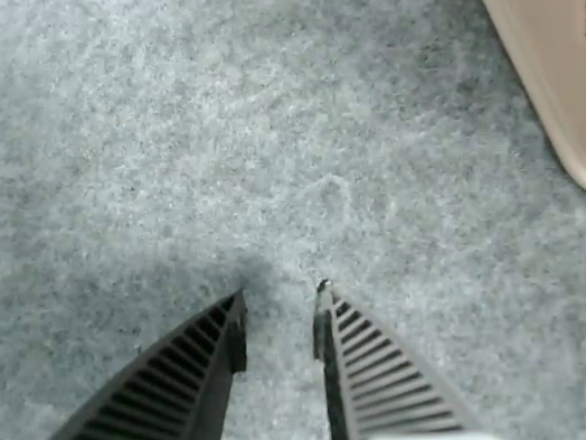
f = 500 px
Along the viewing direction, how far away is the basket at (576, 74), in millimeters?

138 millimeters

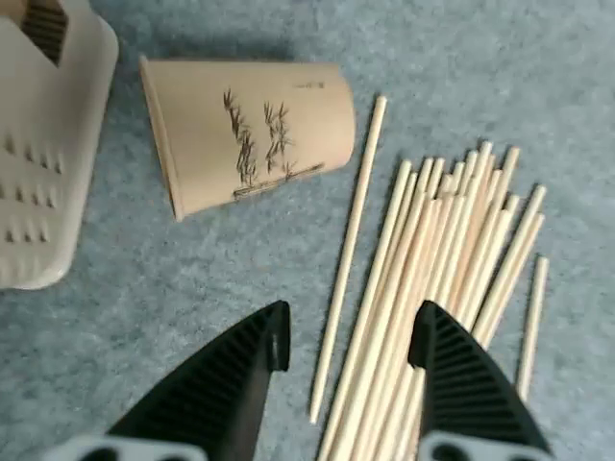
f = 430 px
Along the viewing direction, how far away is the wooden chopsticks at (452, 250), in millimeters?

255 millimeters

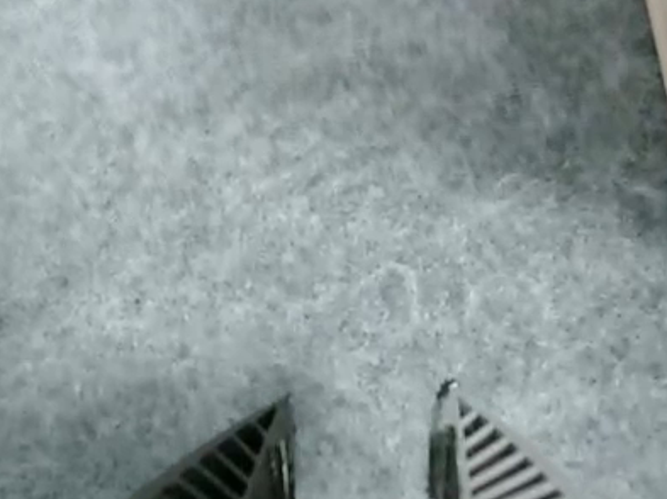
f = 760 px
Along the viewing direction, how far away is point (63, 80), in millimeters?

212 millimeters

